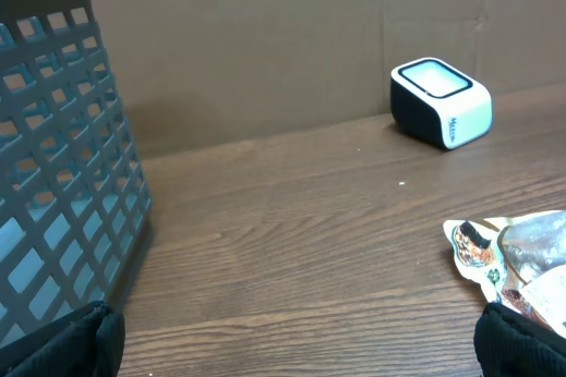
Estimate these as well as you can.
how much further forward from the gripper tips to the packet
approx. 5.3 inches
How far does the packet sit to either side of the jaws?
7.4 inches right
